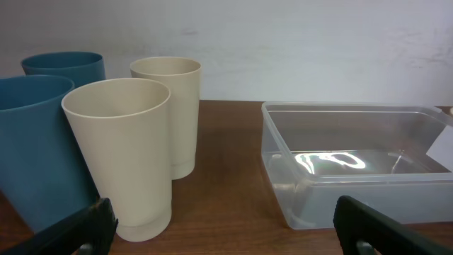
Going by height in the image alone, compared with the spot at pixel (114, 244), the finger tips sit higher.
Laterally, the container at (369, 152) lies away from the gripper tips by 0.28 metres to the right.
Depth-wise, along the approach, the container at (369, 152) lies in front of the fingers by 0.31 metres.
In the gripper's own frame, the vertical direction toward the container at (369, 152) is down.
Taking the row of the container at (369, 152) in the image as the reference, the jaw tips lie below it.
